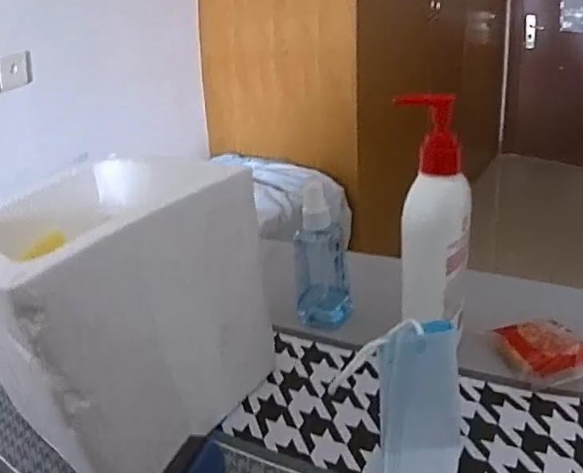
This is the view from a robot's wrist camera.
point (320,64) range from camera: 141 centimeters.
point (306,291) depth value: 41 centimeters.
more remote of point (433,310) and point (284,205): Point (284,205).
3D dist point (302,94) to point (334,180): 29 centimeters.
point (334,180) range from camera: 153 centimeters.
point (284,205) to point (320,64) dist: 44 centimeters.
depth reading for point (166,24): 146 centimeters.
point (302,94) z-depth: 148 centimeters.
